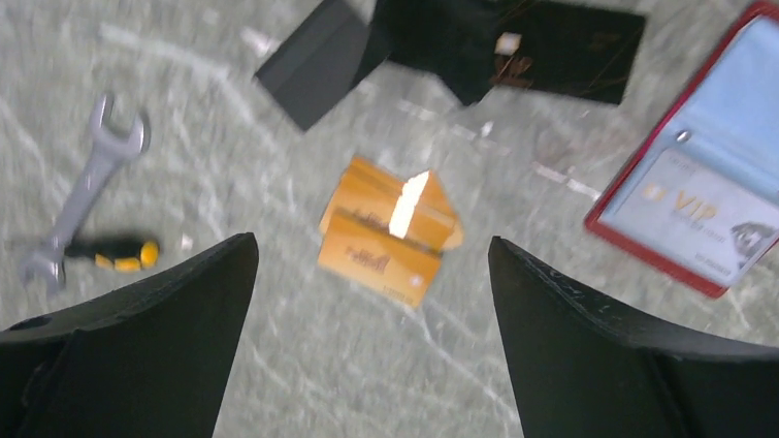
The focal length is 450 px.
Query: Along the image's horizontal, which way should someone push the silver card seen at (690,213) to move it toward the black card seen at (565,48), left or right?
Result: Left
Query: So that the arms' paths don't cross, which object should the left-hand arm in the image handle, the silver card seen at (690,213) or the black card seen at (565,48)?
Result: The black card
